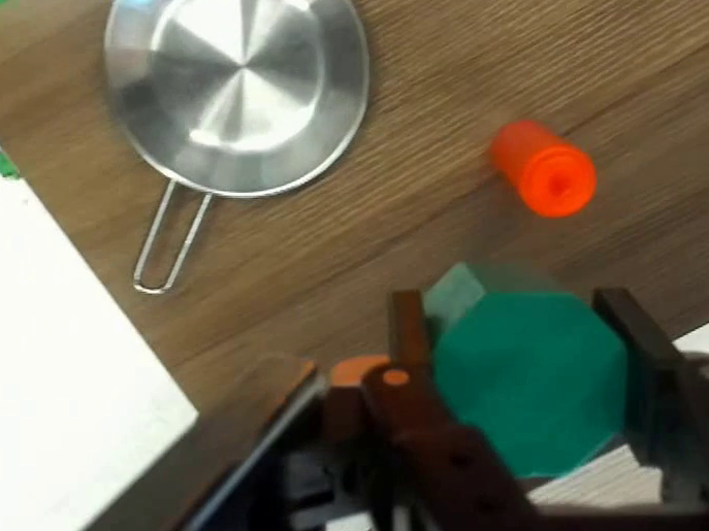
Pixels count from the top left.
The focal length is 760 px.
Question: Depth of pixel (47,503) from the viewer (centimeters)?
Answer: 131.8

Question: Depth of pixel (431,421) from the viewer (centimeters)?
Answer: 11.1

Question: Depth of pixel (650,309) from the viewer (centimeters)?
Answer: 46.5

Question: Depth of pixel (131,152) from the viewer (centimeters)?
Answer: 42.9

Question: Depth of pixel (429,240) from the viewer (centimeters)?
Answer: 44.8

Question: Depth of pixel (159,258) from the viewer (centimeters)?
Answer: 44.9

